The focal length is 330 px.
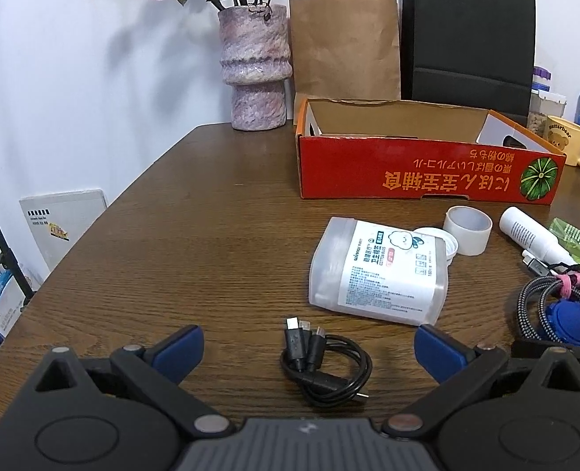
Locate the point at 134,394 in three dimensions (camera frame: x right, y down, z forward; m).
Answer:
(-0.042, 0.042, 0.074)

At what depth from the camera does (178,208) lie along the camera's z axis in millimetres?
362

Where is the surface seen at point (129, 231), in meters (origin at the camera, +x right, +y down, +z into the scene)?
(-0.173, -0.006, 0.328)

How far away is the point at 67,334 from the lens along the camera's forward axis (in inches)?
8.11

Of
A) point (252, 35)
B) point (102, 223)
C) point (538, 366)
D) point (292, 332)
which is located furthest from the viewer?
point (252, 35)

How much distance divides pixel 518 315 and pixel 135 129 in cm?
84.0

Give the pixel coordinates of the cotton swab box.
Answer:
(380, 272)

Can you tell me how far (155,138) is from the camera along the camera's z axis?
0.746m

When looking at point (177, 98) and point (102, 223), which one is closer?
point (102, 223)

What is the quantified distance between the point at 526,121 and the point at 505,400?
0.677 metres

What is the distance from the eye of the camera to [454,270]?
244mm

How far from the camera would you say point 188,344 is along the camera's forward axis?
4.77 inches

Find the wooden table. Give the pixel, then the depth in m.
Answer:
(205,225), 0.326 m

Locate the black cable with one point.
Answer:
(327, 367)

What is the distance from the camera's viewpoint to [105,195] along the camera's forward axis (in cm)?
84.9

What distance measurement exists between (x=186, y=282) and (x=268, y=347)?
9.4 centimetres

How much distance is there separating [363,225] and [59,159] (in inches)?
37.66

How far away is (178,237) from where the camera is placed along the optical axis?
0.310 metres

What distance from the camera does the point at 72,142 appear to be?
0.759 metres

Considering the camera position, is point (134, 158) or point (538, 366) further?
point (134, 158)
